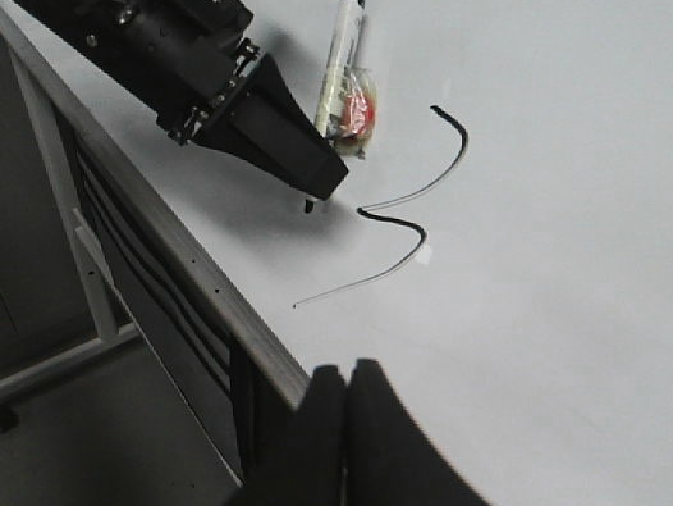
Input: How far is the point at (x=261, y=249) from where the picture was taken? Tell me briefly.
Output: 39.6 cm or so.
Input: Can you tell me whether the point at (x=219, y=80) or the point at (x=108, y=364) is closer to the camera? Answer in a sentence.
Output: The point at (x=219, y=80) is closer to the camera.
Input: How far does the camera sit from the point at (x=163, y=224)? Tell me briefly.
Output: 45.1 cm, roughly.
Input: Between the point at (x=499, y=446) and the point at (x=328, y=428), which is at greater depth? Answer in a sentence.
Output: The point at (x=499, y=446) is the farther one.
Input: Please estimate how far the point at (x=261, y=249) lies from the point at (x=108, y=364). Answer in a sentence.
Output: They're about 108.1 cm apart.
